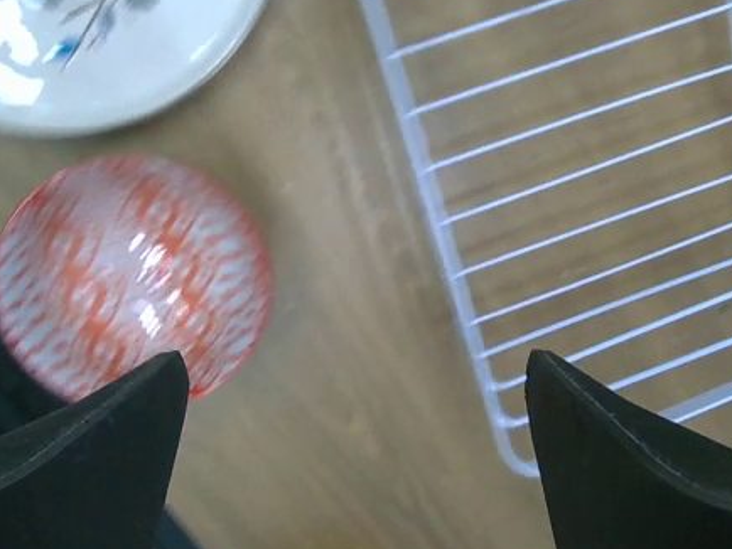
how much farther the surface at [272, 106] is than the surface at [555, 475] = 22.0 cm
the surface at [429, 314] camera distance = 38.3 cm
viewer distance to the red-patterned bowl at [134, 275] = 34.0 cm
the surface at [400, 305] distance to camera = 37.9 cm
the surface at [699, 346] to the red-patterned bowl at [134, 275] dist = 34.5 cm
the surface at [653, 204] depth from viewpoint = 38.9 cm
the surface at [555, 475] → the surface at [429, 314] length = 26.3 cm
